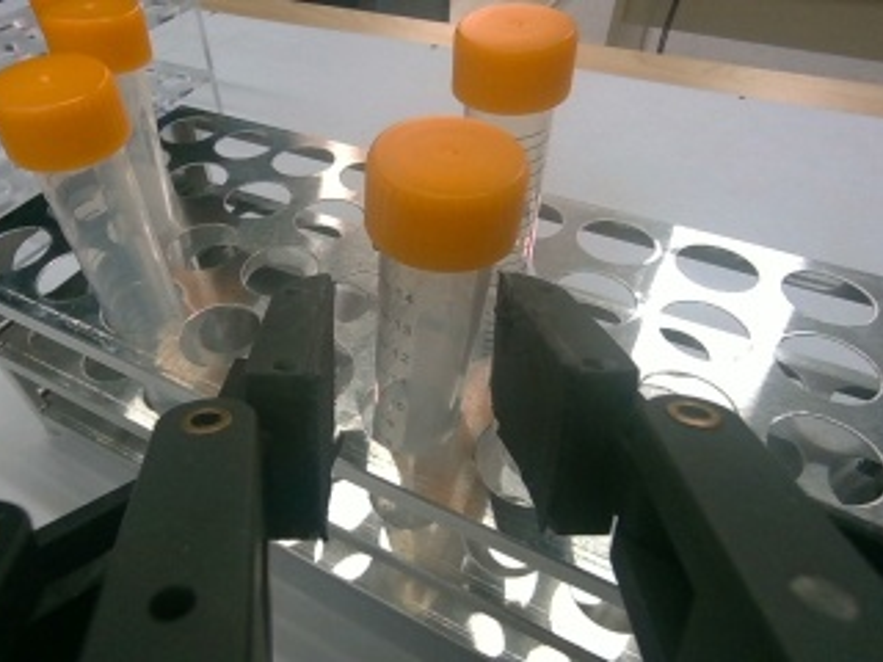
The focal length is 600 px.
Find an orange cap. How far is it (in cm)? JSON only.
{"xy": [448, 161], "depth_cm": 6.7}
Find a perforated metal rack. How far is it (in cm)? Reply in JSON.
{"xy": [812, 343], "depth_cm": 12.3}
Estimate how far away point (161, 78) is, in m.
0.33
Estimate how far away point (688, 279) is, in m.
0.14
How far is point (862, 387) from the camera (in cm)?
11.4
